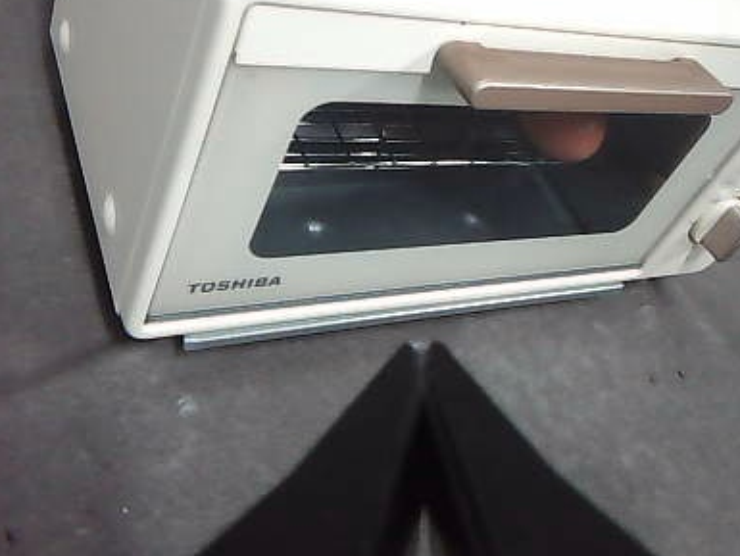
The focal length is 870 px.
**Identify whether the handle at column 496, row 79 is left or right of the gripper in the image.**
right

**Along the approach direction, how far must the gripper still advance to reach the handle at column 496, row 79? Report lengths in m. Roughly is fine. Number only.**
0.18

